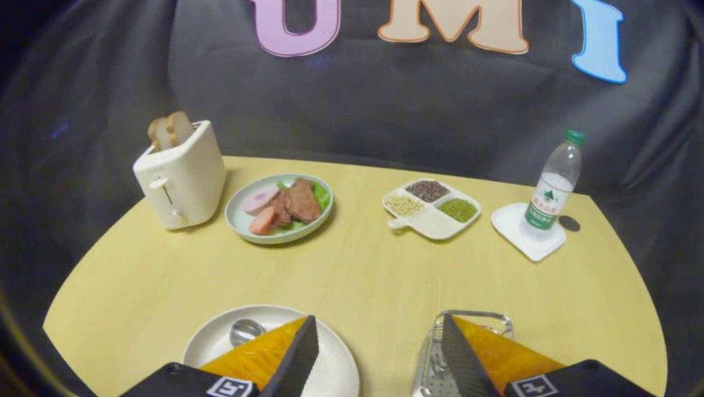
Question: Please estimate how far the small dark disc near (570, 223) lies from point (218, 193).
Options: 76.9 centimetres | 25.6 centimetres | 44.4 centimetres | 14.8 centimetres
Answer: 76.9 centimetres

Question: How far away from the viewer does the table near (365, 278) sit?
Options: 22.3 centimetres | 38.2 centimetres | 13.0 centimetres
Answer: 38.2 centimetres

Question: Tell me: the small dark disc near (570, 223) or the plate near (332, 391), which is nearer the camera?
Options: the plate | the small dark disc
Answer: the plate

